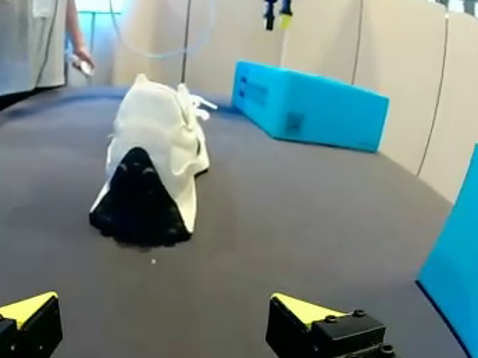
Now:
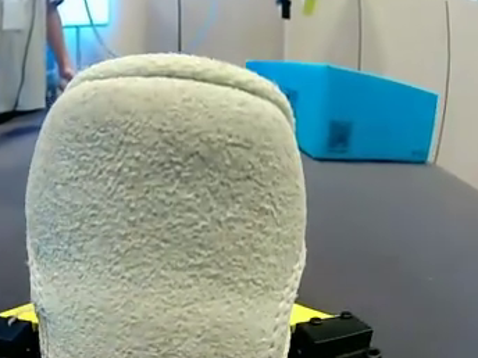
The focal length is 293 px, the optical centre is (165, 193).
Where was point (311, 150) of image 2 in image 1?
[272, 131]
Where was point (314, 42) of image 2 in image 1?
[312, 45]
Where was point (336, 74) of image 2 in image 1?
[297, 78]
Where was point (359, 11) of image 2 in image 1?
[359, 19]
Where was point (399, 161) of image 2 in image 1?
[347, 148]
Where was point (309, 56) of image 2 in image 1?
[306, 57]
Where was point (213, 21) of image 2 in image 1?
[219, 18]
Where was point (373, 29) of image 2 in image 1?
[371, 37]
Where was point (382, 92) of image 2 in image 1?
[334, 93]
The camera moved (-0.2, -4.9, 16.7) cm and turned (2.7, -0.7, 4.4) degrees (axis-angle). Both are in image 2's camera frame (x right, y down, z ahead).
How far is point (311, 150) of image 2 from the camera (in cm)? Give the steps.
Same point in image 1: (272, 131)
Lens distortion: too large to triangulate
Estimated depth ≈ 39.9 cm
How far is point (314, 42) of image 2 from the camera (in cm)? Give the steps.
Same point in image 1: (312, 45)
Lens distortion: too large to triangulate
Estimated depth ≈ 159.1 cm
